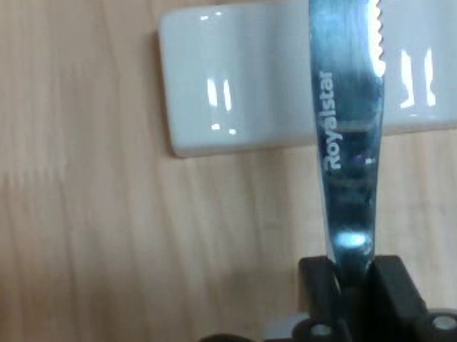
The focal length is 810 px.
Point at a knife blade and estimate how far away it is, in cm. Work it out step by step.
Position in the image: (347, 88)
Opposite edges: (312, 86), (383, 83)
Apparent size = sqrt((383 - 312)**2 + (86 - 83)**2) = 71 px
Physical size ~ 1.6 cm
Depth = focal length * physical size / apparent size = 810 * 1.6 / 71 = 18.3 cm
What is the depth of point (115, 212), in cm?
26.3
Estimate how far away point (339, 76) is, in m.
0.181
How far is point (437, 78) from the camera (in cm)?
23.7
